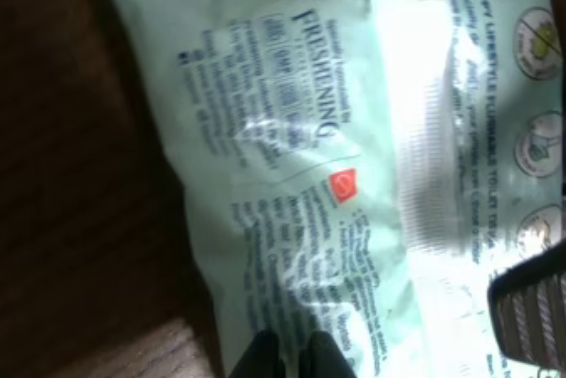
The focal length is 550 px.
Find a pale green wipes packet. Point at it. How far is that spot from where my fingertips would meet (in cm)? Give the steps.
Where the fingertips would meet: pixel (281, 362), depth: about 9.5 cm
Pale green wipes packet: pixel (353, 84), depth: about 8.5 cm
Forward = object depth - fingertip depth = 8.5 - 9.5 = -1.0 cm
Right of the fingertips: about 1.1 cm
Down from the fingertips: about -4.7 cm
Straight-line distance = sqrt(forward^2 + right^2 + down^2) = sqrt((-1.0)^2 + 1.1^2 + (-4.7)^2) = 4.9 cm
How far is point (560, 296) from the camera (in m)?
0.083
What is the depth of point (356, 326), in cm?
9.4
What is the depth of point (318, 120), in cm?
8.4
